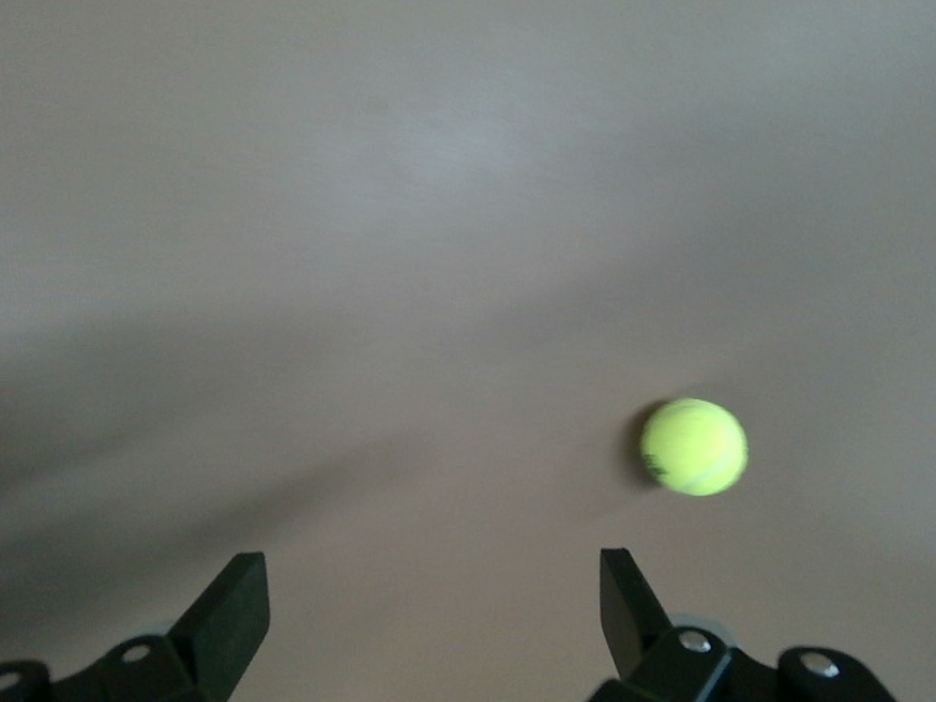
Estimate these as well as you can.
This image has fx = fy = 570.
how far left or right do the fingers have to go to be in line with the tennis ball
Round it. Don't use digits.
right sixteen centimetres

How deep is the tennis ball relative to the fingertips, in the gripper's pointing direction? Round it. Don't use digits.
twenty-one centimetres

